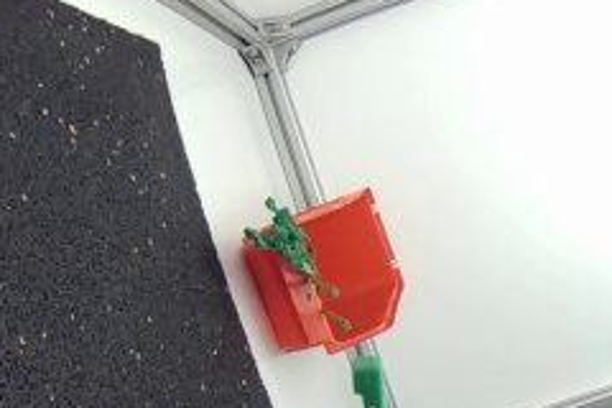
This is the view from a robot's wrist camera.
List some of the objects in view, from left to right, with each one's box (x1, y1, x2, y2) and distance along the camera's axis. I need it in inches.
- red plastic bin: [242, 189, 403, 354]; 30.2 in
- green plastic toy: [245, 199, 352, 332]; 20.0 in

